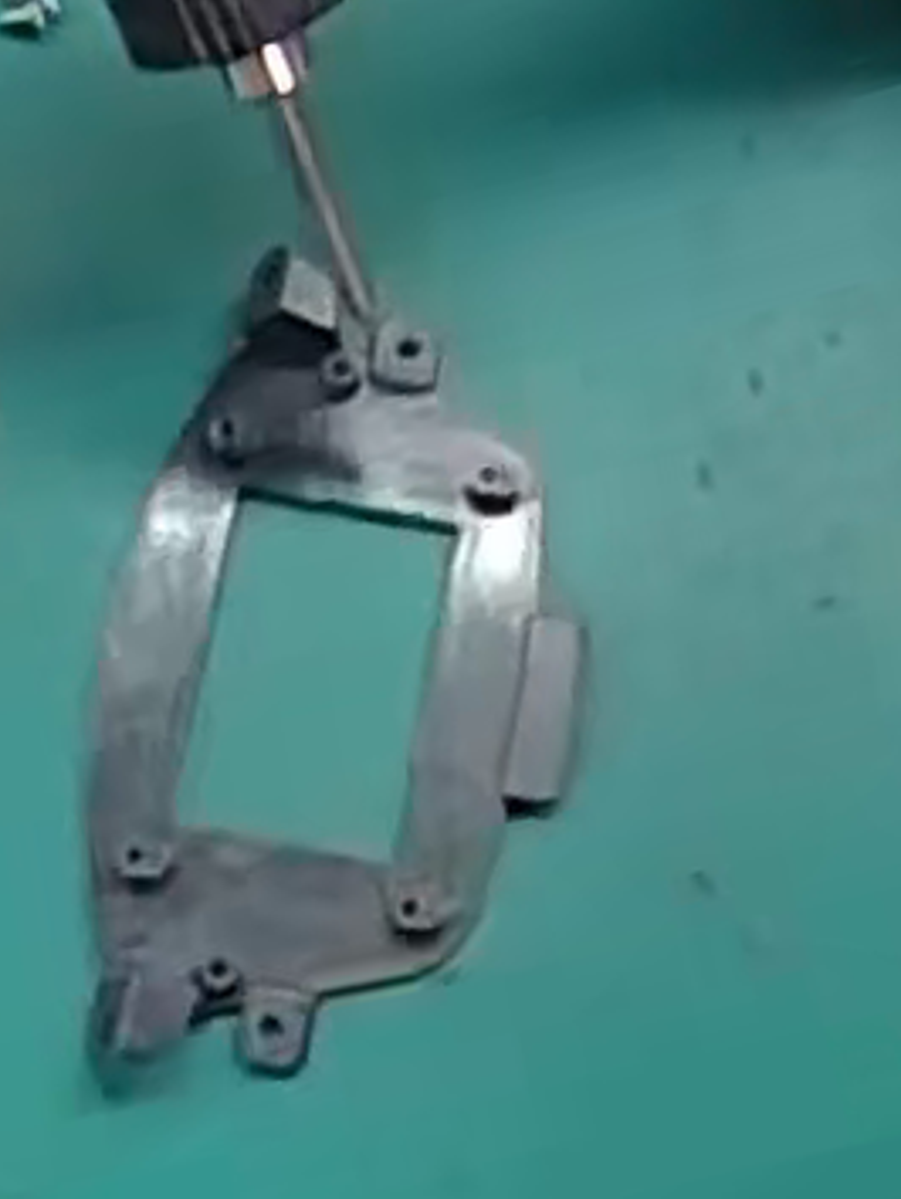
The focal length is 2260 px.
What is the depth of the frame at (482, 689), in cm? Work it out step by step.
Endpoints: (270, 258), (151, 1074)
Actual size ~ 12.3 cm
Size in the image = sqrt((270 - 151)**2 + (1074 - 258)**2) = 825 px
Depth = focal length * actual size / size in the image = 2260 * 12.3 / 825 = 33.7 cm
